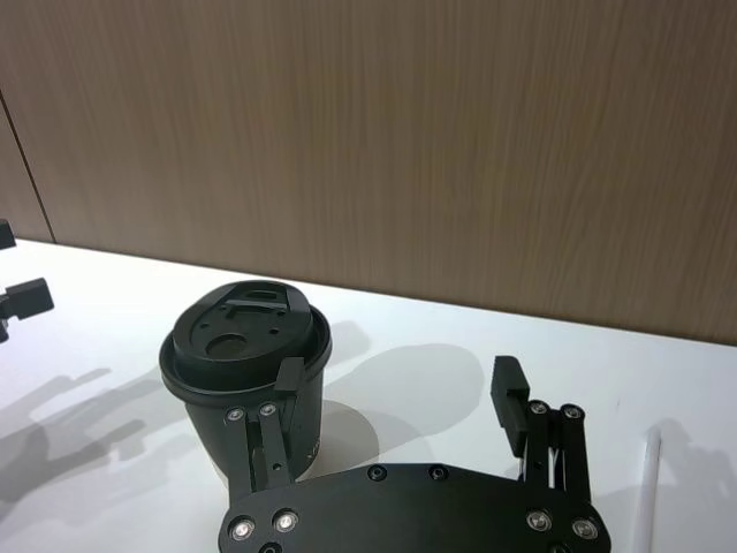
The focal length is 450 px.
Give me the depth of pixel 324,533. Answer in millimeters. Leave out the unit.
100

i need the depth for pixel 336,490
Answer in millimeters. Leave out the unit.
110

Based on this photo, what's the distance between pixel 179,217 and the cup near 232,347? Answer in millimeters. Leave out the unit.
348

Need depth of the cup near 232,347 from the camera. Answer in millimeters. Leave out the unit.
223

